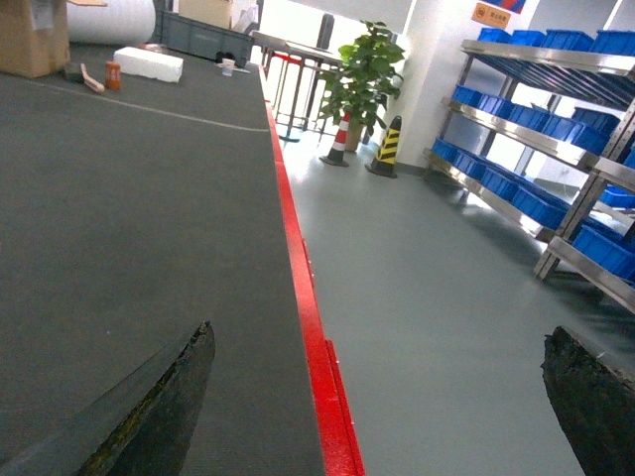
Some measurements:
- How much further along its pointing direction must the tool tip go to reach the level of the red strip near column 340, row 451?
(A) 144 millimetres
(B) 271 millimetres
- A
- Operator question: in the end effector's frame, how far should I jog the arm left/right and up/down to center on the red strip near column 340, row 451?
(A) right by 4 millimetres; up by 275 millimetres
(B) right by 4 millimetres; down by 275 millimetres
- B
